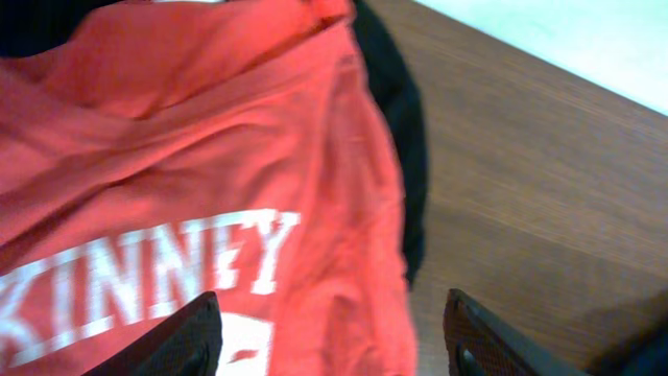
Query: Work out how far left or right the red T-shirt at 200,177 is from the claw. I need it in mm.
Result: left by 66 mm
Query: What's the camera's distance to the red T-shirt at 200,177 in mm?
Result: roughly 168 mm
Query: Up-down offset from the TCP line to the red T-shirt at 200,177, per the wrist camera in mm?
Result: up by 3 mm
